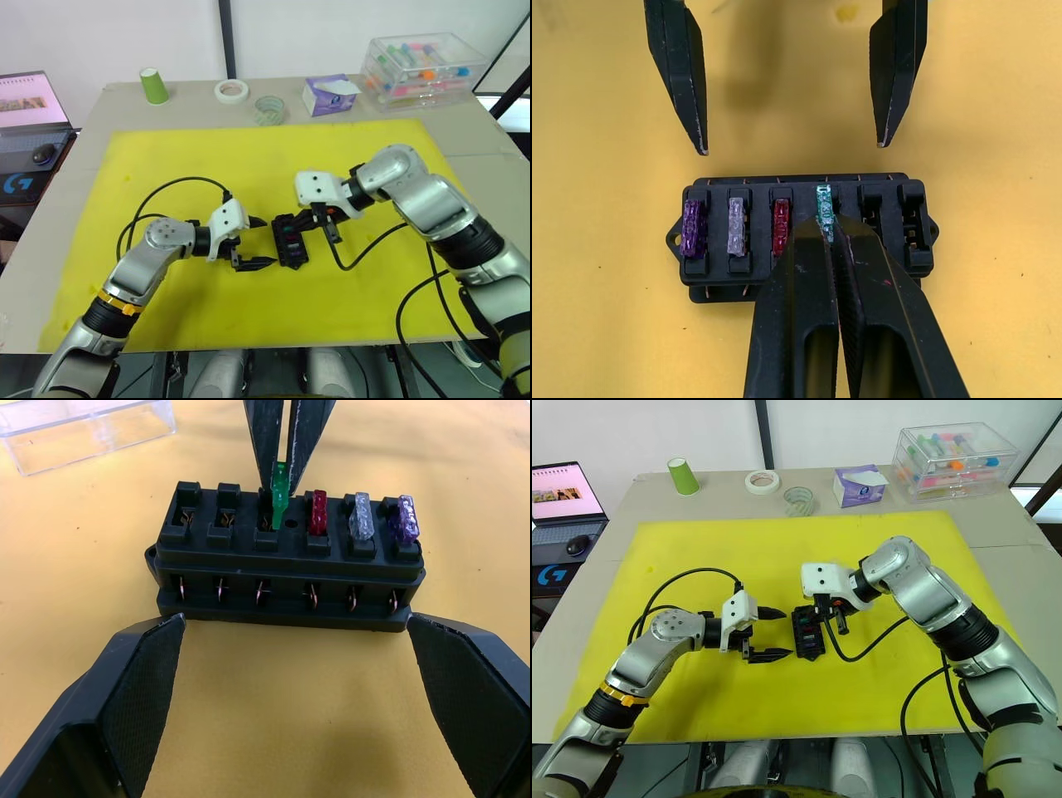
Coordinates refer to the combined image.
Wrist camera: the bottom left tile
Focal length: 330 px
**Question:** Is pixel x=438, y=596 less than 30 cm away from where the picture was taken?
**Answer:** Yes

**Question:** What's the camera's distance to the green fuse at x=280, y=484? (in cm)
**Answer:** Roughly 10.4 cm

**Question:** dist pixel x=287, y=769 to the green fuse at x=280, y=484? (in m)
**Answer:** Roughly 0.087 m

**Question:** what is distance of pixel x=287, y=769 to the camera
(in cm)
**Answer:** Roughly 9.3 cm

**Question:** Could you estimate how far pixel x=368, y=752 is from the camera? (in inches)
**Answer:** Roughly 3.8 in

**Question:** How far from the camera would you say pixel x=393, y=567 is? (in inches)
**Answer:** Roughly 4.2 in

